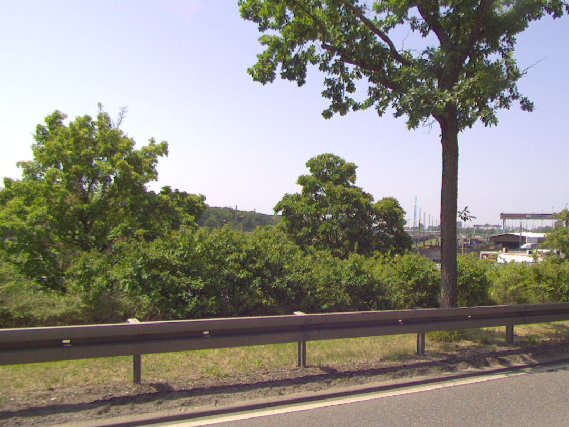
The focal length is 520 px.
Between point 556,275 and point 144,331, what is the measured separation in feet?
48.0

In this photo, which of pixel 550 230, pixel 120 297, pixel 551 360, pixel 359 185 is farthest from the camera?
pixel 550 230

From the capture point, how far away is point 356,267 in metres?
11.7

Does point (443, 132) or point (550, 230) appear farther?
point (550, 230)

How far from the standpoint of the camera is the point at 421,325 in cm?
679

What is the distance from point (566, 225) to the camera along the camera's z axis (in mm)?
23449

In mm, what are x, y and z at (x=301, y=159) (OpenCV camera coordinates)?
(659, -1920, 19443)

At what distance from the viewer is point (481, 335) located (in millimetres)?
8121

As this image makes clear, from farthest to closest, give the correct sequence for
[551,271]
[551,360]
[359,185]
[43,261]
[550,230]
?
[550,230]
[359,185]
[551,271]
[43,261]
[551,360]

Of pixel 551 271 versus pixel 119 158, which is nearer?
pixel 119 158

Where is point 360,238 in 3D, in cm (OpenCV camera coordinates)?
(279, 86, 1869)

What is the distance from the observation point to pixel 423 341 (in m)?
7.85

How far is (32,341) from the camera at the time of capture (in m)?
4.68

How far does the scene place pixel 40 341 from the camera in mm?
4634

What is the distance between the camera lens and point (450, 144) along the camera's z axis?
8.34m

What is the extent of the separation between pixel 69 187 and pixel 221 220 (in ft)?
12.6

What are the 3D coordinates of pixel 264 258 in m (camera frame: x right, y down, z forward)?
(-0.39, 0.87, 10.46)

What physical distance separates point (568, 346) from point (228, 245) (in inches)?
250

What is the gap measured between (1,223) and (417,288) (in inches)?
353

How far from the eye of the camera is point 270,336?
5711 millimetres

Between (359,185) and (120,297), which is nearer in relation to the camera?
(120,297)

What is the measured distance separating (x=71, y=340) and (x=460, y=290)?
444 inches

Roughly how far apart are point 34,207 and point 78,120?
2.11m
